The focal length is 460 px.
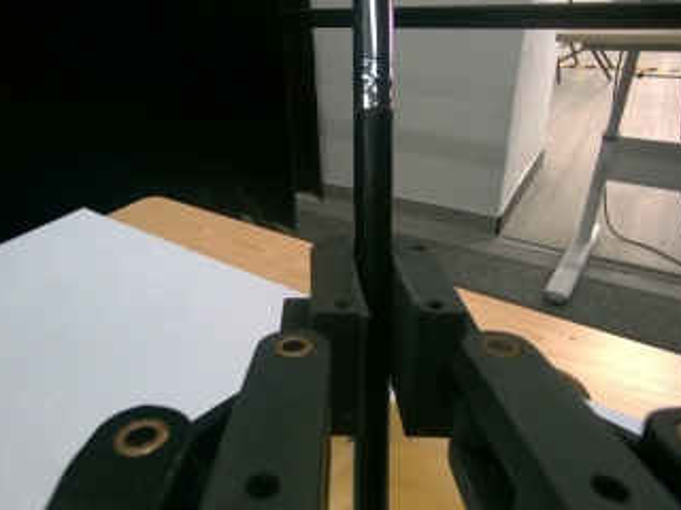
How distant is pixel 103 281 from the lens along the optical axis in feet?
1.393

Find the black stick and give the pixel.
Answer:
[371,160]

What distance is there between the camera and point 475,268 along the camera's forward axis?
1552mm

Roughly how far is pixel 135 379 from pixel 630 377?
1.149 feet

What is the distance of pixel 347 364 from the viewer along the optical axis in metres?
0.079

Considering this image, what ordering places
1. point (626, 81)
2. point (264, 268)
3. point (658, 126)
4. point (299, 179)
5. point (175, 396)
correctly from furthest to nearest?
1. point (658, 126)
2. point (299, 179)
3. point (626, 81)
4. point (264, 268)
5. point (175, 396)

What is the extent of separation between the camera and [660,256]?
1.532 metres

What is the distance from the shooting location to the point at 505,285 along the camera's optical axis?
1468 millimetres

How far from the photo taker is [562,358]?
348 millimetres

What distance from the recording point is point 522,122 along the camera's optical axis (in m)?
1.633

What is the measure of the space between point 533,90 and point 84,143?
4.773 feet

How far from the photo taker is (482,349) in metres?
0.072

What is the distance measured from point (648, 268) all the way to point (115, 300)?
1589mm

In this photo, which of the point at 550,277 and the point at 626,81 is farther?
the point at 550,277

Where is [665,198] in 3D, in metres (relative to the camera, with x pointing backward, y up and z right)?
(-1.863, 0.224, 1.283)

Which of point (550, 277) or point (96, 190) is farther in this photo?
point (550, 277)

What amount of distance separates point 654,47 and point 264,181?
3.497ft

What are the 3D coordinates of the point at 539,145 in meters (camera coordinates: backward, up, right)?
(-2.092, 0.490, 0.887)
